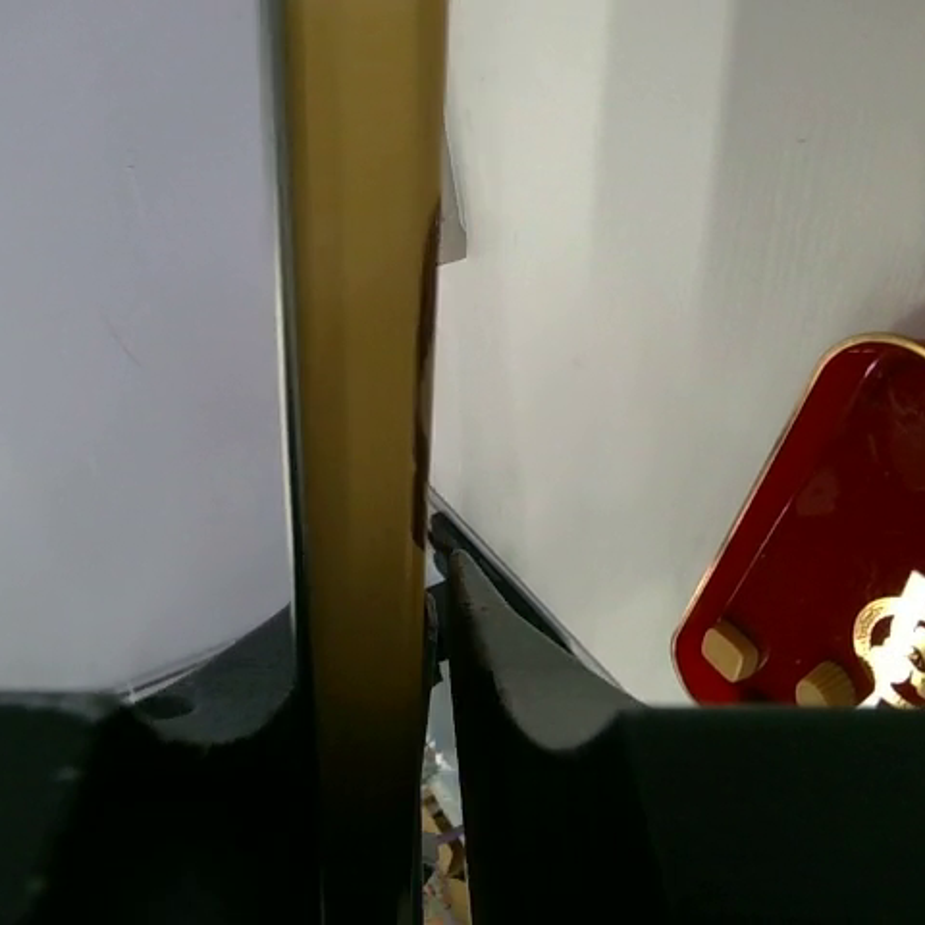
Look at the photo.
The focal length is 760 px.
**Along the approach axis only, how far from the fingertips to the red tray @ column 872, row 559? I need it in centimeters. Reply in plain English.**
The remaining forward travel before the fingers are even with the red tray @ column 872, row 559 is 7.9 centimeters.

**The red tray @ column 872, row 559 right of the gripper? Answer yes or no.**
Yes

